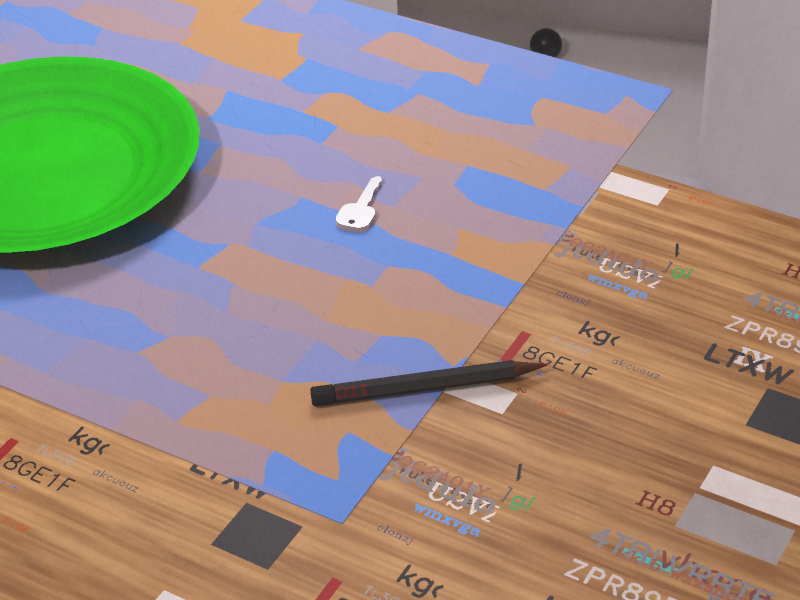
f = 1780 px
farther from viewpoint the spot at (424, 385) vs the spot at (427, 71) = The spot at (427, 71)
nearer the camera, the key seen at (359, 211) or the spot at (762, 166) = The key seen at (359, 211)
farther object (the spot at (413, 379) | the spot at (56, 189)) = The spot at (56, 189)
measured distance the pencil seen at (420, 382) to the key seen at (359, 211) = 14.9 centimeters
distance camera to the pencil seen at (420, 382) = 89.8 centimeters
the spot at (118, 136) camera depth = 107.4 centimeters
